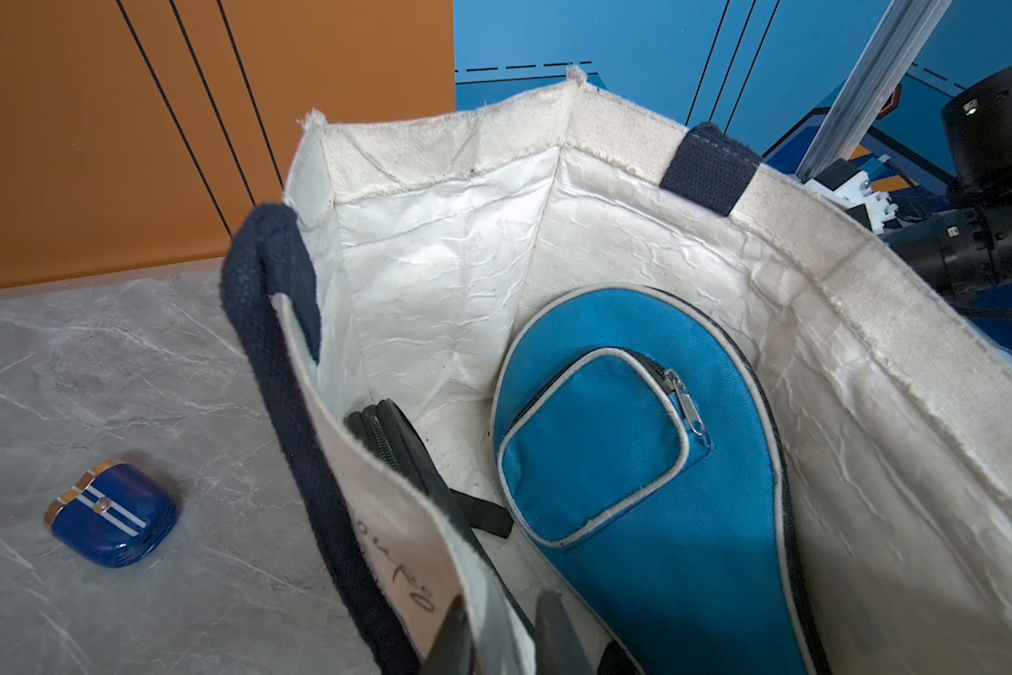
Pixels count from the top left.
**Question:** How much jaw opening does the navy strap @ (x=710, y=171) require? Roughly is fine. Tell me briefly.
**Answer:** Looks like 4 cm.

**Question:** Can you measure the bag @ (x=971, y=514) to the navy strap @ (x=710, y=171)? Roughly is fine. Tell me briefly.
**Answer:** 16 cm or so.

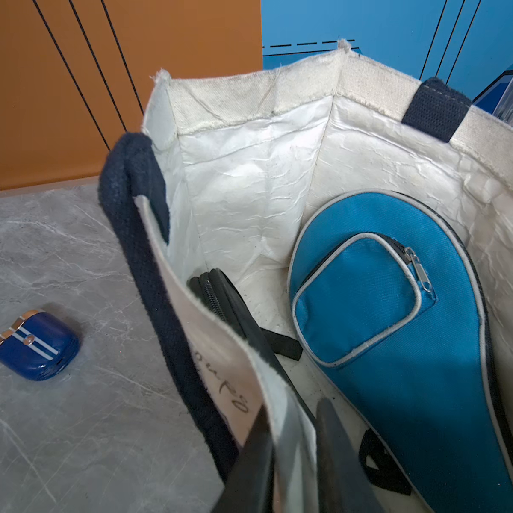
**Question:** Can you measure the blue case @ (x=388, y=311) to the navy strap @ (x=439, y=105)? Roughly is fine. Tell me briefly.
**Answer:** 15 cm or so.

